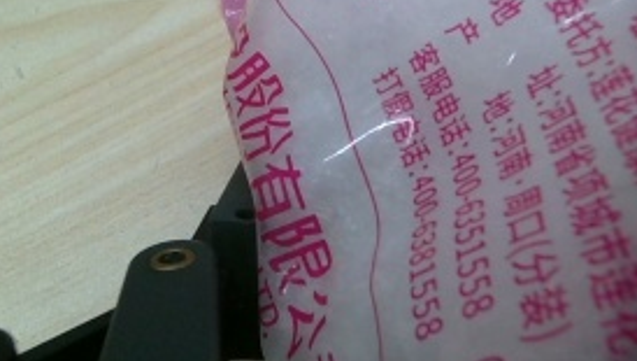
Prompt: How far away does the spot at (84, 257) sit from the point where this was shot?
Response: 4.5 in

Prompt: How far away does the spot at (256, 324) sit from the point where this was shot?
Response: 3.2 in

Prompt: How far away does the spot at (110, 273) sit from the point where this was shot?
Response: 4.4 in

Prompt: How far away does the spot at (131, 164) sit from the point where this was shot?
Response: 4.9 in

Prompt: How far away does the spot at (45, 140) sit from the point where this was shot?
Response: 5.0 in

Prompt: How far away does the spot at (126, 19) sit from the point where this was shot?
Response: 5.8 in

